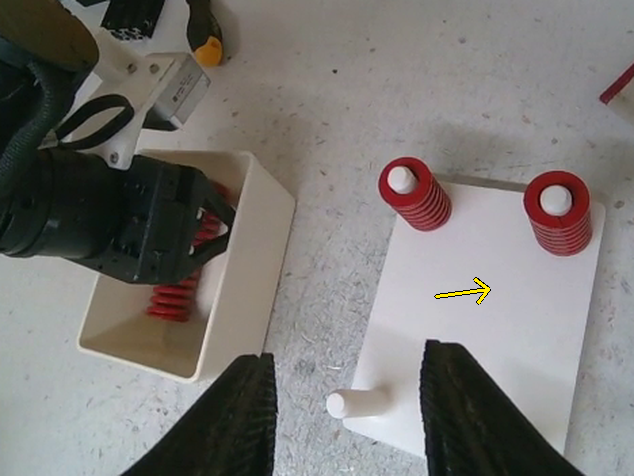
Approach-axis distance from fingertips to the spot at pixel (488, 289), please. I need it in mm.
Approx. 177mm.
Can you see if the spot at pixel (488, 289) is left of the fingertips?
no
